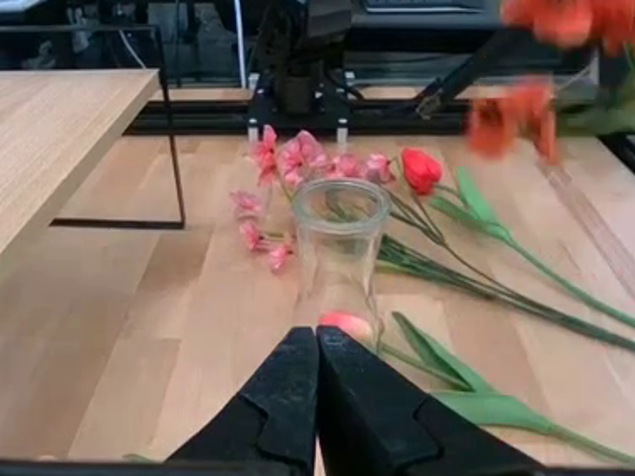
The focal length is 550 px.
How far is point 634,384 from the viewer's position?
366 mm

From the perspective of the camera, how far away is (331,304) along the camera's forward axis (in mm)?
283

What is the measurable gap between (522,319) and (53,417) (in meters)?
0.33

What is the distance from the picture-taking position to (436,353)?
36.6 centimetres

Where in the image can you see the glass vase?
(341, 254)

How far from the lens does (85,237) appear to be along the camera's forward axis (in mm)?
483

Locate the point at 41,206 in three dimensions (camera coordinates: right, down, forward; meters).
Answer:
(-0.130, -0.015, 0.244)

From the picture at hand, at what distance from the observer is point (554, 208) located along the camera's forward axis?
1.797 ft

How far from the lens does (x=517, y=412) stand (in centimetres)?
33.7

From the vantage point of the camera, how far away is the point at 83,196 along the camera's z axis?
1.792 feet

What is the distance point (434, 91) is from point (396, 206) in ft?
0.65

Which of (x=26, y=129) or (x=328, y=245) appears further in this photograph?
(x=26, y=129)

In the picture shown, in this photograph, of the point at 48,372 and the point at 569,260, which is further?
the point at 569,260

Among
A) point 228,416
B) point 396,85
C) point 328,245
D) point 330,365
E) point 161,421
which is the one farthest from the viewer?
point 396,85

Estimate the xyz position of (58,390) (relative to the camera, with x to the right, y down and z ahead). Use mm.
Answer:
(-168, 99, 333)

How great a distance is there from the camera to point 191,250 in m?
0.47

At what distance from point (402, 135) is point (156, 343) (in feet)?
1.38

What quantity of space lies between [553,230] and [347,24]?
0.971 ft
